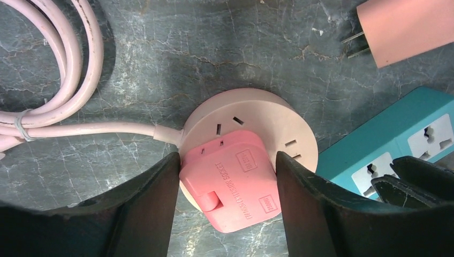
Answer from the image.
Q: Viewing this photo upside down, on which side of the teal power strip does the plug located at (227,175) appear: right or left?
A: right
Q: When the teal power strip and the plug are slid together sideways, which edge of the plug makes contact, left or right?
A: right
